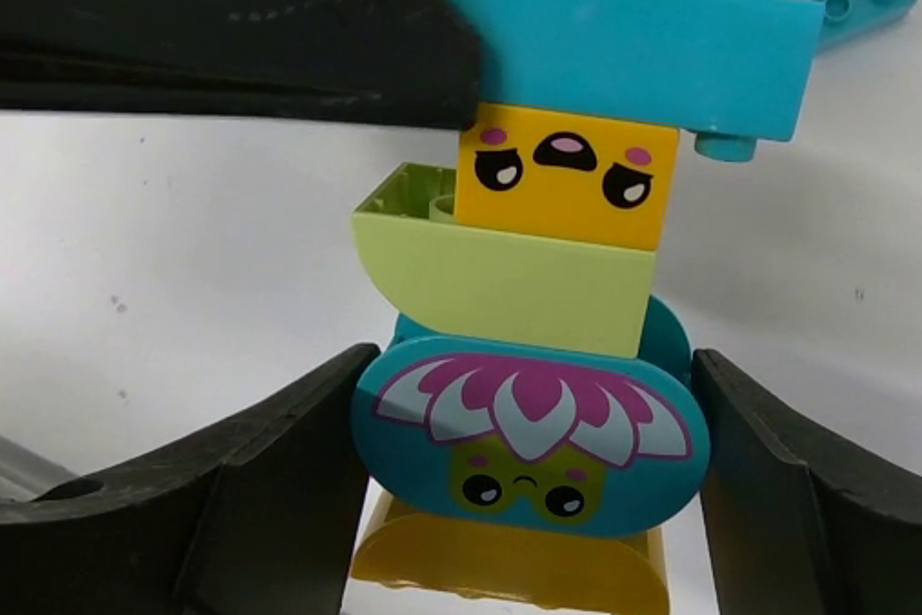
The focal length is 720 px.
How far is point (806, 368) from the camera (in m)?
0.251
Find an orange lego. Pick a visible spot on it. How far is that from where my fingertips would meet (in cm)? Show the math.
Where the fingertips would meet: at (533, 365), depth ~ 14.9 cm
Orange lego: at (539, 173), depth ~ 10.2 cm
Ahead = object depth - fingertip depth = 10.2 - 14.9 = -4.7 cm
Right of the fingertips ~ 0.3 cm
Down from the fingertips ~ -3.3 cm
Distance = sqrt(ahead**2 + right**2 + down**2) = sqrt((-4.7)**2 + 0.3**2 + (-3.3)**2) = 5.8 cm
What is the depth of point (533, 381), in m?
0.116
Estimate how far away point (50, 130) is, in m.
0.317
